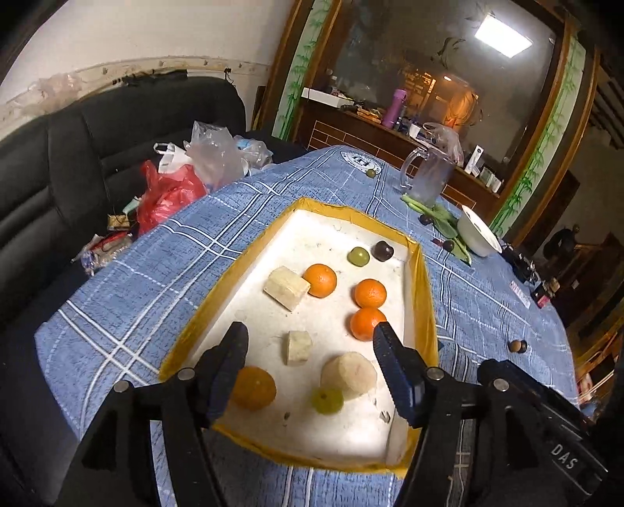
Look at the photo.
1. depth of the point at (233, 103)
approx. 99.5 centimetres
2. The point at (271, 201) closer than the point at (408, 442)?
no
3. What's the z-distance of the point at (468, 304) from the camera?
approx. 33.0 centimetres
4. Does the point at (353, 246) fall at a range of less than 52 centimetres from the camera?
yes
